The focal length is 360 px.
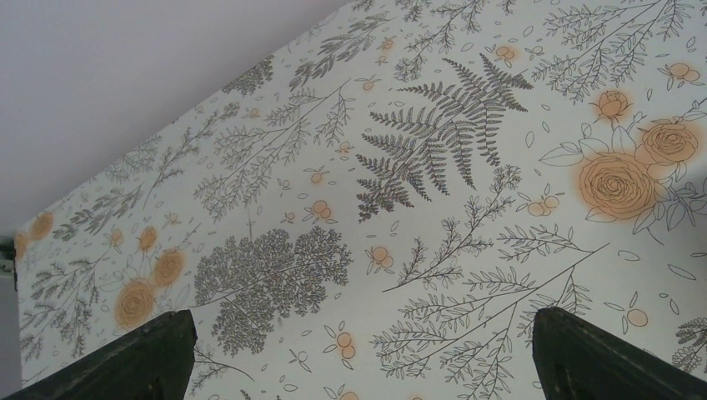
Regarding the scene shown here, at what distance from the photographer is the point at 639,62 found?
23.8cm

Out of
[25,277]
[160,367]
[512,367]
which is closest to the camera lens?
[160,367]

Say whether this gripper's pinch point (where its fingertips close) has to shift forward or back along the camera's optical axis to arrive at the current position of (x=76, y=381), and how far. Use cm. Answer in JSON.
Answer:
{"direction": "back", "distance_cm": 3.6}

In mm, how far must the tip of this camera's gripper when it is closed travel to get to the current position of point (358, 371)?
153

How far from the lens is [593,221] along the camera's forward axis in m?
0.216

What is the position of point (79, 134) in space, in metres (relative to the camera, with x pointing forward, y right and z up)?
(0.332, -0.256, 0.060)

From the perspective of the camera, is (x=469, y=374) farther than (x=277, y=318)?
No

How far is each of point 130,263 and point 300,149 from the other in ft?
0.589

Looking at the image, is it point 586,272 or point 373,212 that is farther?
point 373,212

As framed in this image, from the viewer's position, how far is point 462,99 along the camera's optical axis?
26.7 cm

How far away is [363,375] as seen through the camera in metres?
0.227

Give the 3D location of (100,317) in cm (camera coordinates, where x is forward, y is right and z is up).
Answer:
(30.2, -21.5, -10.0)

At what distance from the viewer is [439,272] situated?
0.233 meters

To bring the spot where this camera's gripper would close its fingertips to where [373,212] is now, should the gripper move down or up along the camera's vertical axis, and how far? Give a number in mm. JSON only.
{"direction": "up", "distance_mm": 24}

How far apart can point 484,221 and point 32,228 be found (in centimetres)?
43.2

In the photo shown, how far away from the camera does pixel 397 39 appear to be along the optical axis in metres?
0.304

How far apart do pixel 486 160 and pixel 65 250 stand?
1.263ft

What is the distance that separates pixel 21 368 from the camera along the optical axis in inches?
12.16

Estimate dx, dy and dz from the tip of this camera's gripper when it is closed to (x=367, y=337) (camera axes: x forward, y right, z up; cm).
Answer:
(13.8, 0.6, -5.6)

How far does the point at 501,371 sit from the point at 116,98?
14.62 inches

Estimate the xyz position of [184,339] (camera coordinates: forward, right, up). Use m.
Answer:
(0.091, -0.043, -0.036)

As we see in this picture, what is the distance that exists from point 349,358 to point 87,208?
11.74 inches

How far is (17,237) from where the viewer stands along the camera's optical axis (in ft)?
1.202

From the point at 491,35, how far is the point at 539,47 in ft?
0.119

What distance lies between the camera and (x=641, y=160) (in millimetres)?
219

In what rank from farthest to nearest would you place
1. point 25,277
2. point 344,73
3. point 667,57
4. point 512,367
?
1. point 25,277
2. point 344,73
3. point 667,57
4. point 512,367

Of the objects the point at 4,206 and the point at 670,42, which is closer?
the point at 670,42
